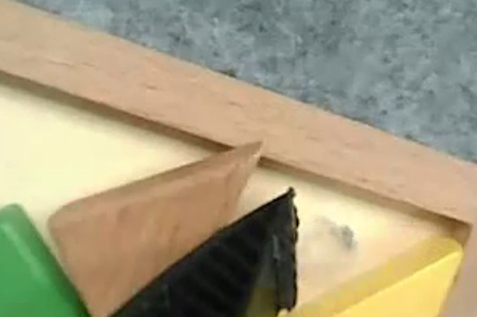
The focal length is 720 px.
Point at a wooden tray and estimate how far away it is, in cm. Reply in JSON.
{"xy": [305, 145], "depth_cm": 11.7}
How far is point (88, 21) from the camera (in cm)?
11.6
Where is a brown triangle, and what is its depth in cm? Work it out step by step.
Location: (137, 223)
Endpoints: (68, 274), (229, 150)
Size in pixels = √((229 − 68)² + (274 − 150)²) = 203 px
Physical size ≈ 3.1 cm
Distance from the camera = focal length × physical size / size in pixels = 720 × 3.1 / 203 = 11.0 cm
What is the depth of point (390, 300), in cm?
12.4
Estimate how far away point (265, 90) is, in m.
0.116
